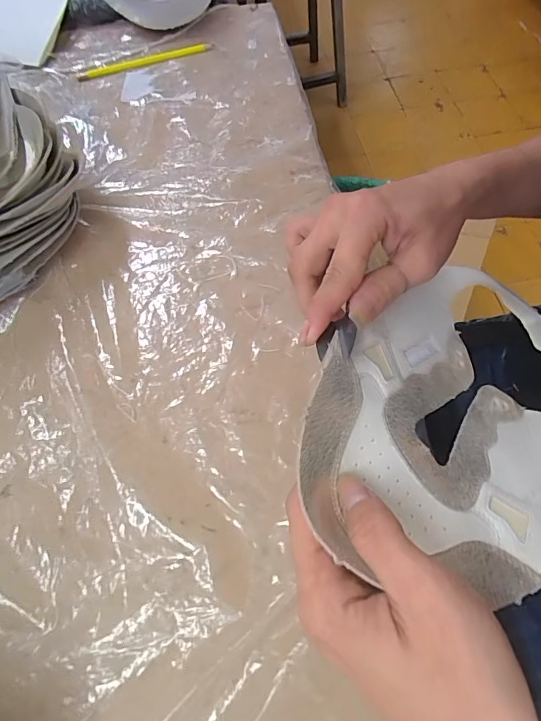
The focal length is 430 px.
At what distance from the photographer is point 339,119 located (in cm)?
147.9

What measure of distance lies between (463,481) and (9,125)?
433 mm

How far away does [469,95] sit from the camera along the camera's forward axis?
1.43 m

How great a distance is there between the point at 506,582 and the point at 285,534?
13.1 centimetres

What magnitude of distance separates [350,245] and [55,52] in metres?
0.54

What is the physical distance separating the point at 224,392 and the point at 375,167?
1.31m

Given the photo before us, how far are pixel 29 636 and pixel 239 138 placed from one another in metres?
0.43

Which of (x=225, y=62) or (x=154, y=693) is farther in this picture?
(x=225, y=62)

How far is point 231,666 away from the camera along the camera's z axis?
0.891ft

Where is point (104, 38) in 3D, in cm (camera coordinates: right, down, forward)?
(-22.0, -42.9, 53.3)

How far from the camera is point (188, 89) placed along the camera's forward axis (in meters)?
0.47

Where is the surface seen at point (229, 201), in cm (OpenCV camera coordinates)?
(-3.8, -15.3, 39.5)

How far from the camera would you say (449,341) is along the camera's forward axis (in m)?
0.28

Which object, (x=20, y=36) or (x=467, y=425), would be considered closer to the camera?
(x=467, y=425)

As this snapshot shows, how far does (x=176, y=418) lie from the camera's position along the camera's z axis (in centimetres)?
32.8

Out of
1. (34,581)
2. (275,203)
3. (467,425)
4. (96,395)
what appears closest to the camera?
(467,425)

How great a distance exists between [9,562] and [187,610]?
0.386 feet

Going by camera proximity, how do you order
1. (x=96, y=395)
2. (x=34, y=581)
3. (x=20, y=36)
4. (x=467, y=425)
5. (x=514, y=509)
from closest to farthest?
1. (x=514, y=509)
2. (x=467, y=425)
3. (x=34, y=581)
4. (x=96, y=395)
5. (x=20, y=36)

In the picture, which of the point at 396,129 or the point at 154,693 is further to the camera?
the point at 396,129

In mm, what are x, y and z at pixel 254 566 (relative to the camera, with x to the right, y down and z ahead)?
(-9, 123, 290)

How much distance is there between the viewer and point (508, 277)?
1.13 meters

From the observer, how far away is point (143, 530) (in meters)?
0.29

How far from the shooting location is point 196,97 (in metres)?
0.47
